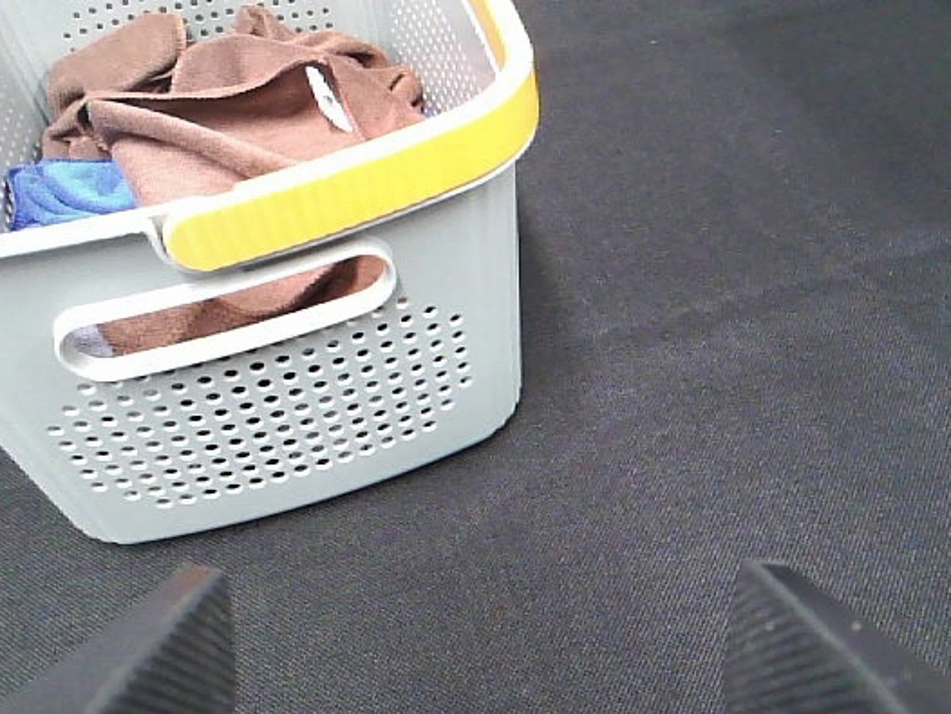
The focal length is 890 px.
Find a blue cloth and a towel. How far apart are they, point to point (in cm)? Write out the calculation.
Blue cloth: pixel (62, 192), depth ≈ 48.2 cm
Towel: pixel (237, 120), depth ≈ 51.5 cm
Offset across the image ≈ 9.8 cm
Depth offset = 51.5 − 48.2 = 3.3 cm
Distance = √(offset across the image² + depth offset²) = √(9.8² + 3.3²) = 10.3 cm
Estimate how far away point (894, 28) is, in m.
0.66
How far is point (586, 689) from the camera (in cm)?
36.1
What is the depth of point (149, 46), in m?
0.57
